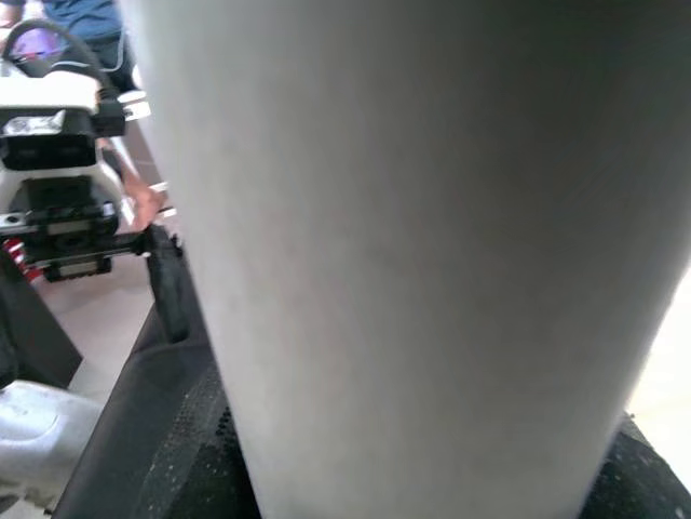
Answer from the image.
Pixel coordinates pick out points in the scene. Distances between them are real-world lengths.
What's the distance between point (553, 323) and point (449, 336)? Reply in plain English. Around 1.2 cm.
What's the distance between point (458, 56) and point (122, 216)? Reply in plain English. Around 26.0 cm.
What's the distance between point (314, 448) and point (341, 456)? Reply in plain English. Around 0.4 cm.
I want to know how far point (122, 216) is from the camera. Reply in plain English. It's about 25.7 cm away.
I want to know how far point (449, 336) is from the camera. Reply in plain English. That's 5.0 cm.
